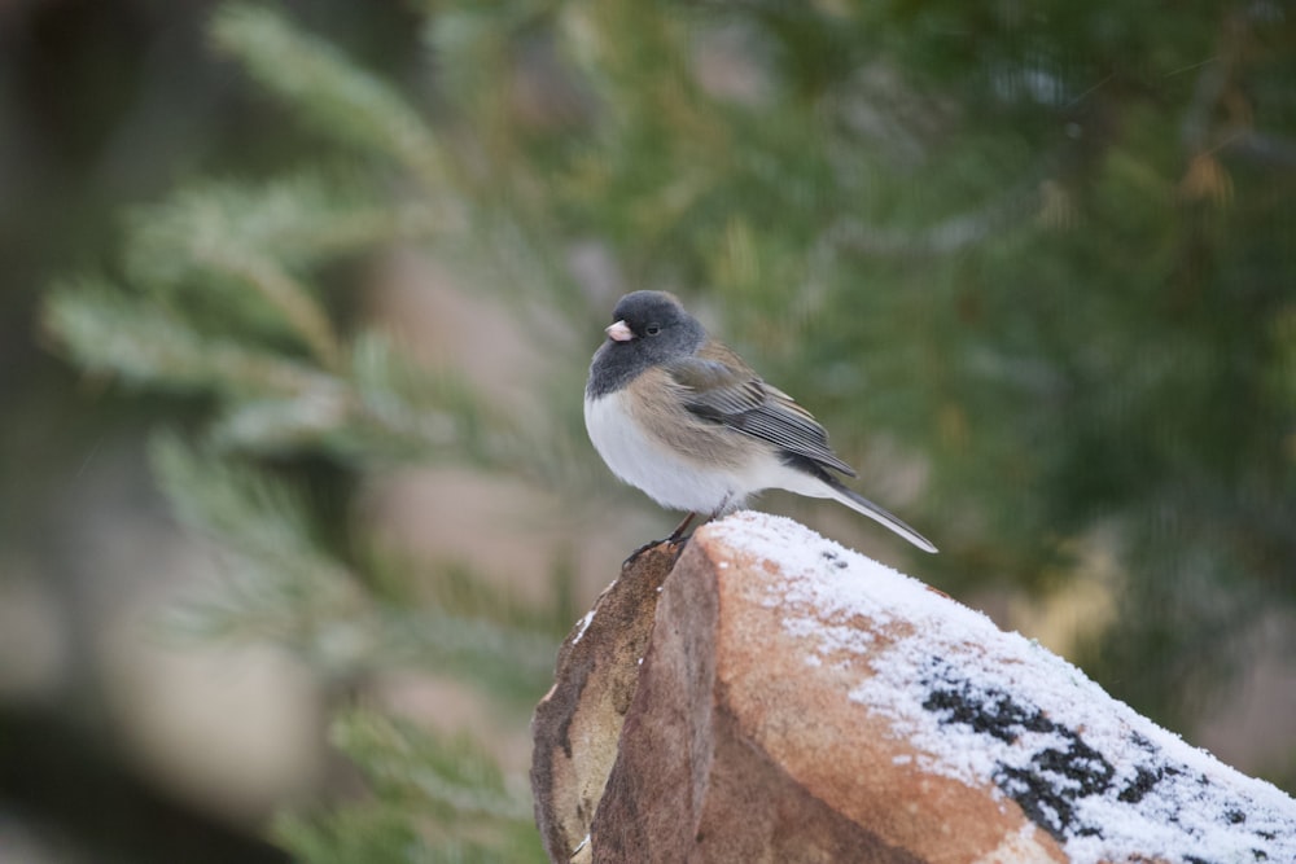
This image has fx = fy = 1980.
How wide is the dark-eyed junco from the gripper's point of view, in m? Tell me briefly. Probably around 0.055 meters.
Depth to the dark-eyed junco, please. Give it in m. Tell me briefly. I'd estimate 0.668 meters.
